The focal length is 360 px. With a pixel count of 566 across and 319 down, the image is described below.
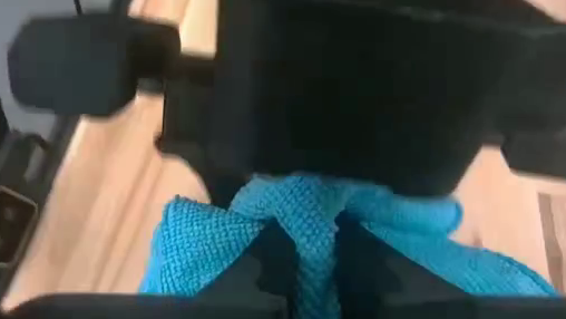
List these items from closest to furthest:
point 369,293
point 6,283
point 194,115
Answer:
point 369,293 < point 194,115 < point 6,283

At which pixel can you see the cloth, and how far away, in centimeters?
(301,231), 8.5 centimeters

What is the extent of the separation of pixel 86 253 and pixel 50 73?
0.18 meters

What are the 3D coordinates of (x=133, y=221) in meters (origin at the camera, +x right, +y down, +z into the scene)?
(-0.104, 0.043, 0.246)

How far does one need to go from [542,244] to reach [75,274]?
32.2 cm

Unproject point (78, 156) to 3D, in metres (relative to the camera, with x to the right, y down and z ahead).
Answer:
(-0.151, -0.002, 0.260)

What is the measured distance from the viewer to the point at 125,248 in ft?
0.78

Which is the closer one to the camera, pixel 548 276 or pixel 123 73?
pixel 123 73

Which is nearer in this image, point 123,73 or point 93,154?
point 123,73

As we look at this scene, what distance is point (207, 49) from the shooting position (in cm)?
30.7

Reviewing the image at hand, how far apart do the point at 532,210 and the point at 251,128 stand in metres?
0.28

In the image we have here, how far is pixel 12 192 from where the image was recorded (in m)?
0.22

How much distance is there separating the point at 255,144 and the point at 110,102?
48 mm

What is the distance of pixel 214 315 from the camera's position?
0.113 feet

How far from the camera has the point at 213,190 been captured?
0.12 m

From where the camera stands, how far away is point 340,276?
0.255 ft

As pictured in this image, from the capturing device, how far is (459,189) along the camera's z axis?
0.27 m

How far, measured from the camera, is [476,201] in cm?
27.2
